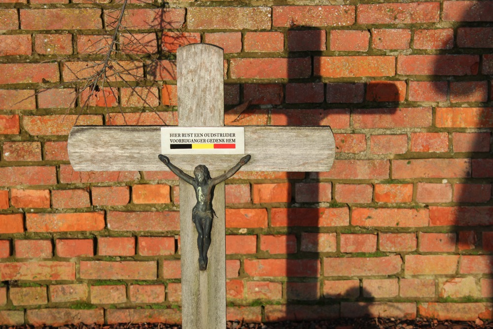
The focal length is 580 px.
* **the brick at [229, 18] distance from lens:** 4.6 ft
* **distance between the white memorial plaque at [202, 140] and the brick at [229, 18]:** 1.5 ft
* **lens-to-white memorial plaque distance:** 3.5 ft
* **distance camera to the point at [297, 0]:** 4.6 ft
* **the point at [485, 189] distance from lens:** 4.8 ft
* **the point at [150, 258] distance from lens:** 4.9 ft
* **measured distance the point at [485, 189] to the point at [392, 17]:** 1.6 ft
